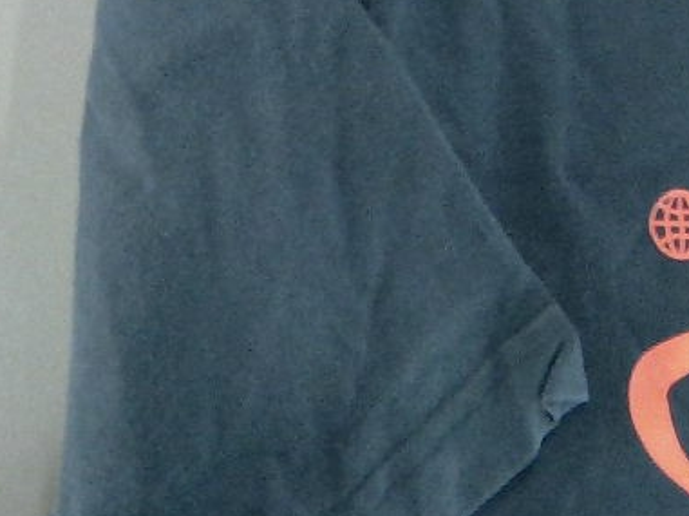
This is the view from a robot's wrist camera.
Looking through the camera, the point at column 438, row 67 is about 0.224 meters away.
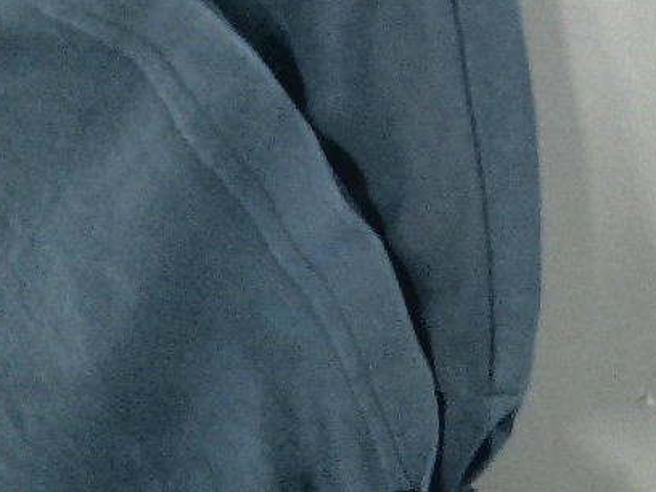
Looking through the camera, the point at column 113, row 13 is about 0.165 meters away.
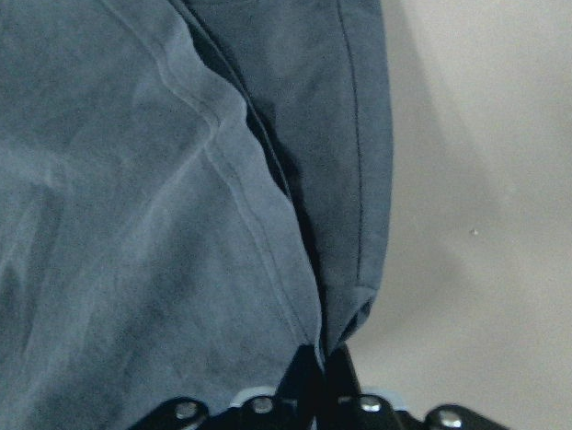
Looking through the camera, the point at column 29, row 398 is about 0.189 meters away.
